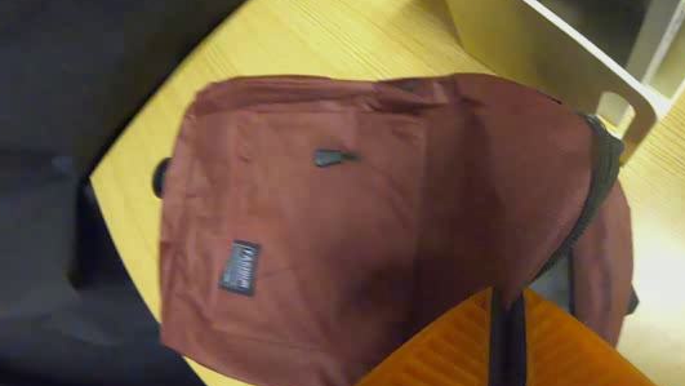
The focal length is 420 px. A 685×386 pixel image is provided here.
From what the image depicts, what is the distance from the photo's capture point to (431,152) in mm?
306

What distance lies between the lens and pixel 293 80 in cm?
33.6

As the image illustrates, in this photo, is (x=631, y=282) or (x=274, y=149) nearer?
(x=631, y=282)

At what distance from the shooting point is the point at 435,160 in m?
0.300

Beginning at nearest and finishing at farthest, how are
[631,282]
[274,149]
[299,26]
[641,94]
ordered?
[641,94] → [631,282] → [274,149] → [299,26]

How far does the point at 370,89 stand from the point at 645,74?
0.212 metres

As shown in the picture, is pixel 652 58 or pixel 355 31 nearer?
pixel 652 58

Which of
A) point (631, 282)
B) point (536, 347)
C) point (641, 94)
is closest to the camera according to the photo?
point (536, 347)

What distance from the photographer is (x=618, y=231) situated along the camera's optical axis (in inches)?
10.23

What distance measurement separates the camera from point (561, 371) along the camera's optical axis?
0.296 feet

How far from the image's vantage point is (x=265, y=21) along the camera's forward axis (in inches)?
18.64

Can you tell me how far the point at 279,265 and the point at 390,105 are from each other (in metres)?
0.173

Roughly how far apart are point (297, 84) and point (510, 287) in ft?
0.833

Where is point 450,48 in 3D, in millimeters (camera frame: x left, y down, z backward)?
(-103, -164, -379)

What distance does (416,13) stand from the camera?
15.66 inches

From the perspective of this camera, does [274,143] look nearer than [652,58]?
No

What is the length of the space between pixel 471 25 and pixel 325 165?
0.183 m

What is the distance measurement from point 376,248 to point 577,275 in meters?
0.157

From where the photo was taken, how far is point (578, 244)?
0.273 metres

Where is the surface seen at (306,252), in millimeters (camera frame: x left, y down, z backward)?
(31, 54, -334)

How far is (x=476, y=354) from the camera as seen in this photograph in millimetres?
107

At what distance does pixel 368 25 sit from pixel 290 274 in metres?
0.297

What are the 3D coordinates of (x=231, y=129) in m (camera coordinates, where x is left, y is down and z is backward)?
(0.100, -0.058, -0.353)
